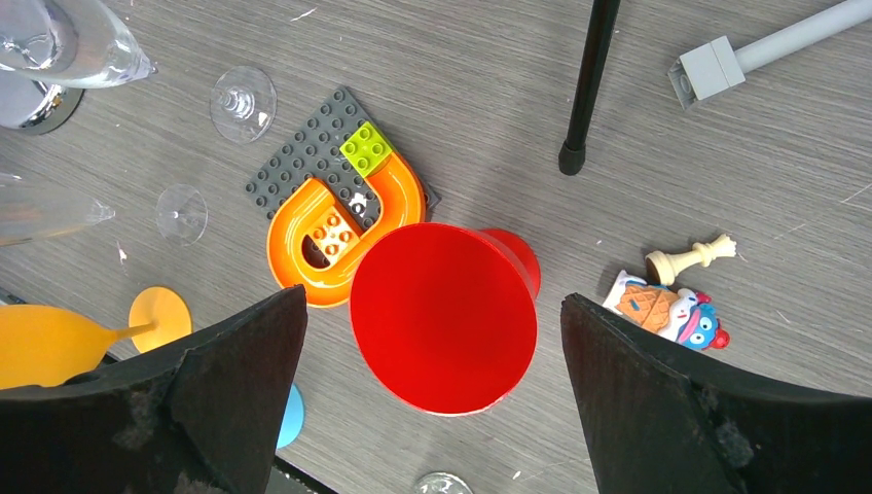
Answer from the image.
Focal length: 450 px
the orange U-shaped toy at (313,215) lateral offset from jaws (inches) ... left: 4
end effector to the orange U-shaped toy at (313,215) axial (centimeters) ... 17
